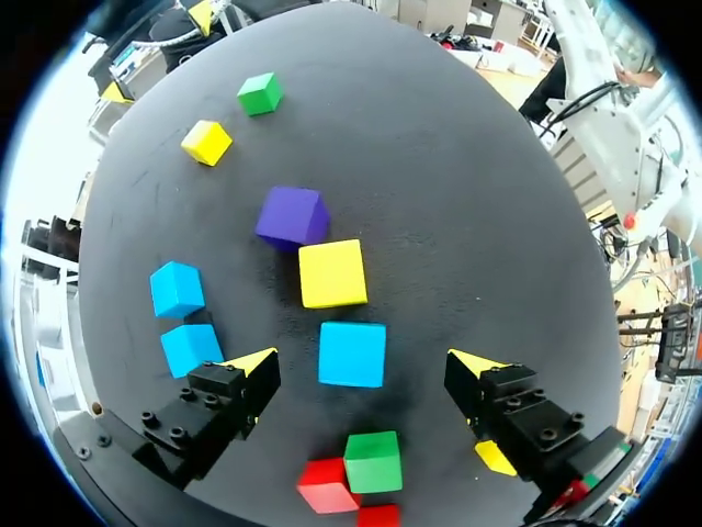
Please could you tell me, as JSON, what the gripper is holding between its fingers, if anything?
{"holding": null}
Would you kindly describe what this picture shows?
A wide-angle view from a robot's gripper shows colourful blocks scattered on a dark, rounded tabletop, with its open fingers in front and a cluttered room with a white robot arm in the background.
Find the depth of the purple cube @ (293, 215). Report lengths in inches.
4.5
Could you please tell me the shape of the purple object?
The purple object is shaped like a cube.
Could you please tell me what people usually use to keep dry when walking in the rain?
An umbrella or raincoat
The yellow cube @ (331, 273): how wide? Report lengths in inches.
1.2
